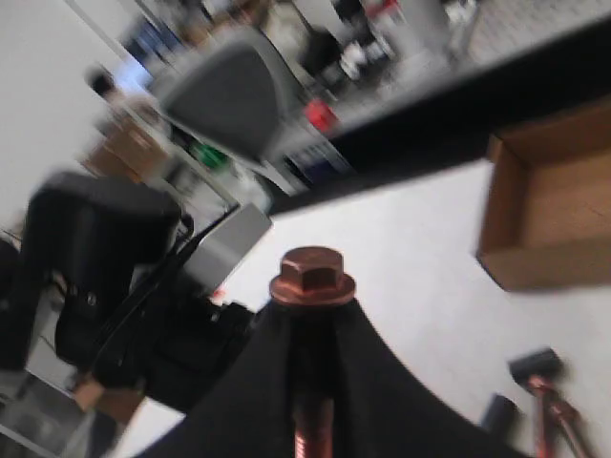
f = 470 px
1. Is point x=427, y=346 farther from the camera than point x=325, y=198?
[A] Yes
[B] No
B
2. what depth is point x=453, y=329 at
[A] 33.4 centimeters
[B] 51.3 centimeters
A
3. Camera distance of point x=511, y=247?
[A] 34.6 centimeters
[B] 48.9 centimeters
A
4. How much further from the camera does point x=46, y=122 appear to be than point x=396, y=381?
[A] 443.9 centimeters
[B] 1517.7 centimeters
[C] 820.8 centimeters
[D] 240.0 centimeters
D
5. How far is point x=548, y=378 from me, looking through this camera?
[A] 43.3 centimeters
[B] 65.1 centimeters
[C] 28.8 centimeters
C
